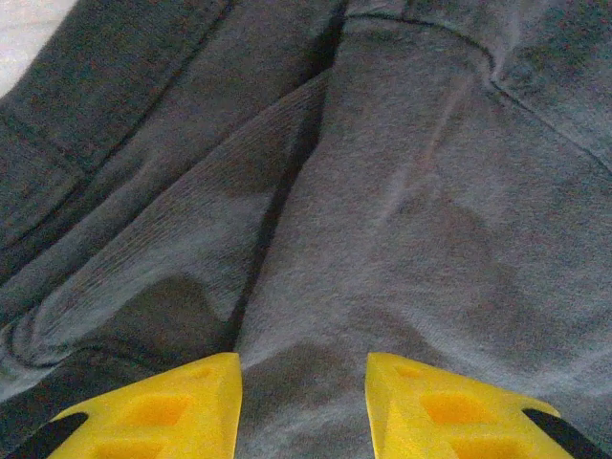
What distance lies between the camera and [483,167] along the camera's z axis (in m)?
0.114

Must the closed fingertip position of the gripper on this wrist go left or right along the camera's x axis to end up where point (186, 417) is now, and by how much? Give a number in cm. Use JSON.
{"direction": "left", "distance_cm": 2.0}

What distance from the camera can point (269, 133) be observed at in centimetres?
9.7

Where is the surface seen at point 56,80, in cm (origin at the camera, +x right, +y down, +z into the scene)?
(-5.7, -3.5, 8.7)

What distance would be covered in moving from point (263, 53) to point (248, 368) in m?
0.093

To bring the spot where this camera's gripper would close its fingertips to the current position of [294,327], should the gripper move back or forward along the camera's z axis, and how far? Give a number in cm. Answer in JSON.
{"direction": "forward", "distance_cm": 3.0}

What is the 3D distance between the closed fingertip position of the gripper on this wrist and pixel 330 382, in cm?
4.5

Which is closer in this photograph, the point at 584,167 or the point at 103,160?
the point at 103,160

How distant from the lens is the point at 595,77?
108 millimetres

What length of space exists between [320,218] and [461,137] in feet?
0.156

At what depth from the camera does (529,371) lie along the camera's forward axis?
0.147m

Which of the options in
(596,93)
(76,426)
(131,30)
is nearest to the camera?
(76,426)

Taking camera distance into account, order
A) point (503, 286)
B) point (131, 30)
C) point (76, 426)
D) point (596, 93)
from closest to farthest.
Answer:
point (76, 426) < point (131, 30) < point (596, 93) < point (503, 286)

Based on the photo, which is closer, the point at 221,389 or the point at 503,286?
the point at 221,389

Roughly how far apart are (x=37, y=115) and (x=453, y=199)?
11.4cm

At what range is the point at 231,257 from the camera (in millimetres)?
109

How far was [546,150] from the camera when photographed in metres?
0.115

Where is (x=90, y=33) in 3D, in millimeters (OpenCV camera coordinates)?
(-48, -45, 85)

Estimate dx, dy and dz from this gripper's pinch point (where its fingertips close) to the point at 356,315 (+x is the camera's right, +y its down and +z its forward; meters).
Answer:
(0.018, -0.007, 0.033)

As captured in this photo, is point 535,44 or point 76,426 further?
point 535,44

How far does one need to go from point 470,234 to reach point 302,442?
95 mm

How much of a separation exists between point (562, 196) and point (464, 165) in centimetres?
3.9

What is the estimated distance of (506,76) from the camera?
10.5cm

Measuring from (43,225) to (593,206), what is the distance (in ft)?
0.545

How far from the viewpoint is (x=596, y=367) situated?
15.2 centimetres

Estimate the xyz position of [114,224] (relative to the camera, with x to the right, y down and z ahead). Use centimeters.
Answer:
(-4.6, -0.2, 9.3)

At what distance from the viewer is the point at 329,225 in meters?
0.112
